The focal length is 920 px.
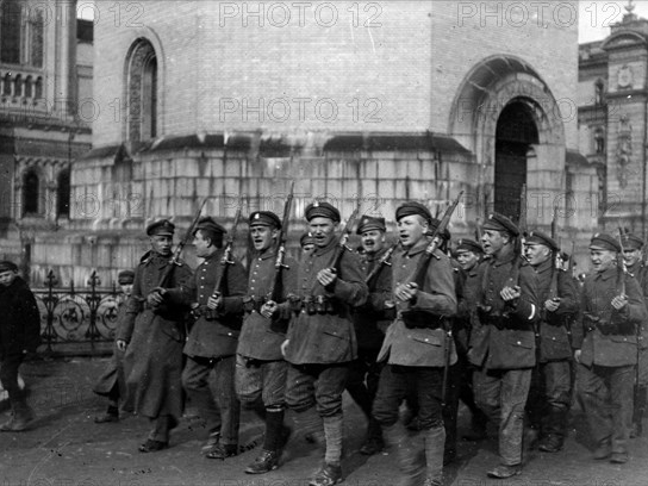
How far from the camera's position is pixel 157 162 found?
19876mm

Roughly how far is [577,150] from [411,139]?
260 inches

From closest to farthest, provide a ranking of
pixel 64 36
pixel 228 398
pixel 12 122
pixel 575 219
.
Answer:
pixel 228 398 → pixel 575 219 → pixel 12 122 → pixel 64 36

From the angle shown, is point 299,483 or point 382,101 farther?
point 382,101

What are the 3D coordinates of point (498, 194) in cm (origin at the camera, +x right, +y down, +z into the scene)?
(400, -111, 2103)

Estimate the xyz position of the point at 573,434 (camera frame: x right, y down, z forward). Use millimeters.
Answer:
(2591, 1985, 9506)

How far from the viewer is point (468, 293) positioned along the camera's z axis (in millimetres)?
8787

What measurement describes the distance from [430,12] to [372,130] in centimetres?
274

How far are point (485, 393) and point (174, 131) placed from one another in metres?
13.6

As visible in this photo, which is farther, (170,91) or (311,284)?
(170,91)

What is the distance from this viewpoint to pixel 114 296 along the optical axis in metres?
16.8

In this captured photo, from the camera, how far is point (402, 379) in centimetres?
710

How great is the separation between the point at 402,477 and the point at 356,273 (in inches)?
67.7

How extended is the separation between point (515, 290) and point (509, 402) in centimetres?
99

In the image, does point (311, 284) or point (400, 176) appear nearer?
point (311, 284)

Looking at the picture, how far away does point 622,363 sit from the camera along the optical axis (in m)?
8.49

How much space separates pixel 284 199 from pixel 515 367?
38.3ft

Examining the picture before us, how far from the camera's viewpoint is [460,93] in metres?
19.7

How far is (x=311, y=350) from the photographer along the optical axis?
7506mm

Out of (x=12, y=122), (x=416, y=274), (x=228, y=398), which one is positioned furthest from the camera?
(x=12, y=122)

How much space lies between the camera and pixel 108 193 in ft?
71.9

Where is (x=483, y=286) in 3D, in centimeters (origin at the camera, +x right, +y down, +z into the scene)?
(143, 39, 826)

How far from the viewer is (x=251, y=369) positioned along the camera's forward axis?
808 cm
